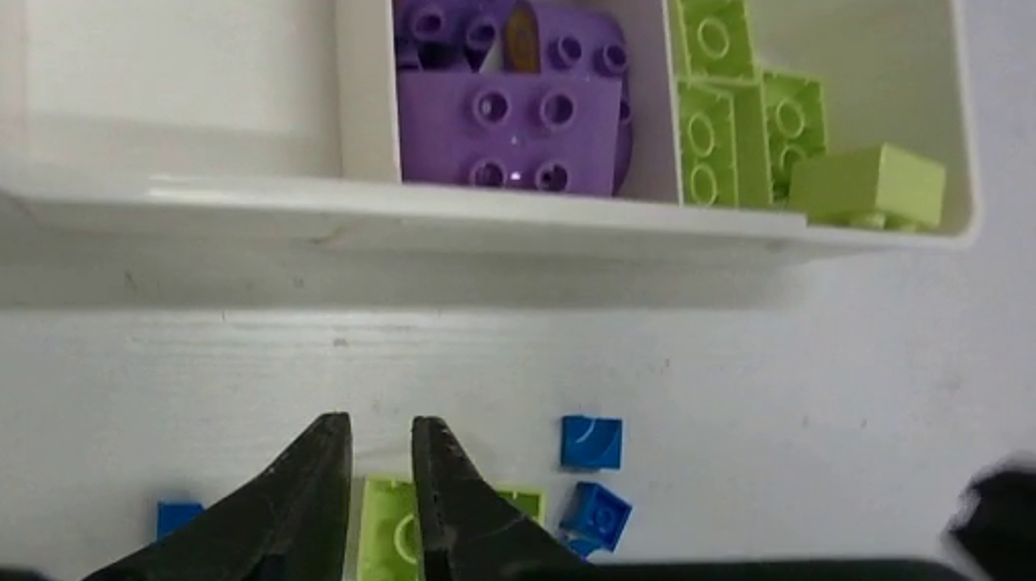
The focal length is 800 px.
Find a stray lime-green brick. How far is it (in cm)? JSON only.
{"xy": [888, 186], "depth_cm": 23.5}
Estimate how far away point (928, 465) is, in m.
0.32
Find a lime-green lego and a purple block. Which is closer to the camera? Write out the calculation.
Lime-green lego: at (710, 17), depth: about 25.7 cm
Purple block: at (521, 131), depth: about 18.8 cm
Compare the depths: 18.8 < 25.7
Closer to the camera: purple block
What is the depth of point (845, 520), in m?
0.30
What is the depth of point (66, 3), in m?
0.19
